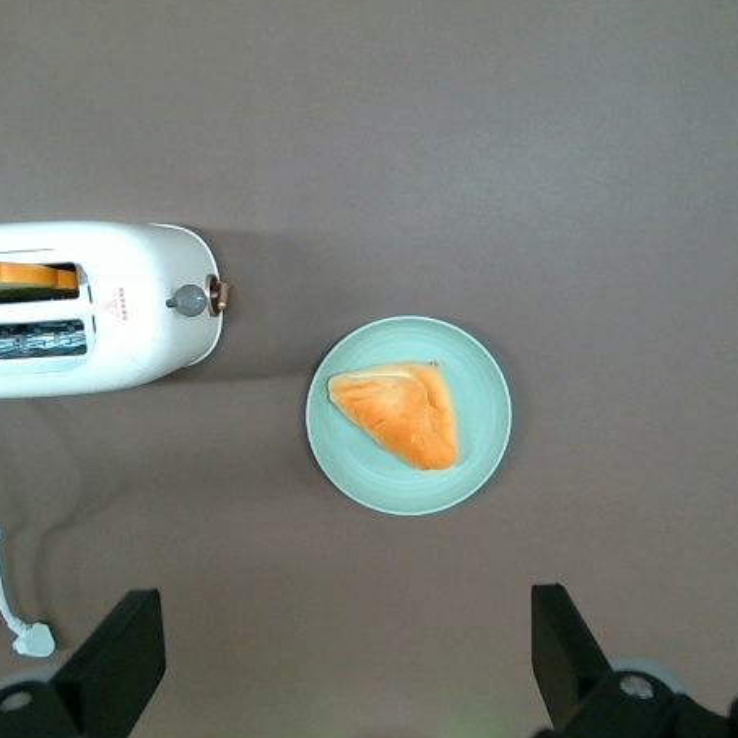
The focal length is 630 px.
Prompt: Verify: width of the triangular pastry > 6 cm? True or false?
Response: True

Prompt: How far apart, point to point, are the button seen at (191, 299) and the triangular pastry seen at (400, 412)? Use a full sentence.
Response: The segment joining the button and the triangular pastry has a length of 21.6 cm.

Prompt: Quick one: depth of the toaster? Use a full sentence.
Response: The depth at the toaster is 46.0 cm.

